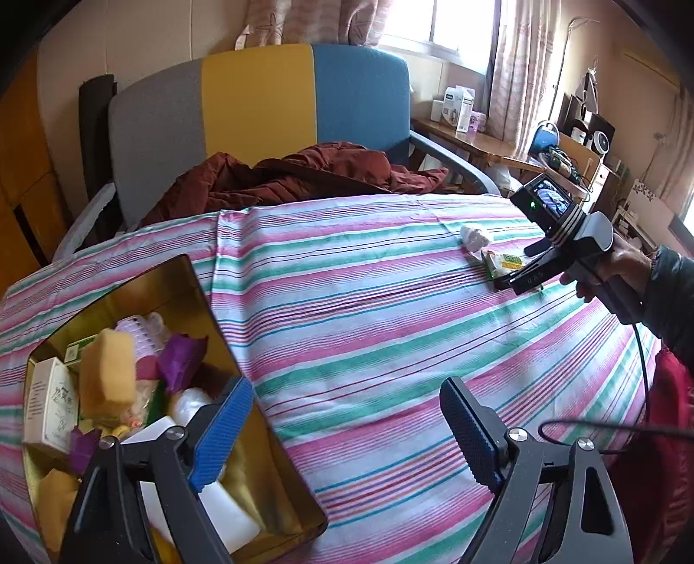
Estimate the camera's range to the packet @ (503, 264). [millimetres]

333

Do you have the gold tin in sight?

yes

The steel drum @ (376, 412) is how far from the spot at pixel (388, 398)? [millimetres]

steel drum not found

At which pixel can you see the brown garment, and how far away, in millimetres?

(295, 173), 490 mm

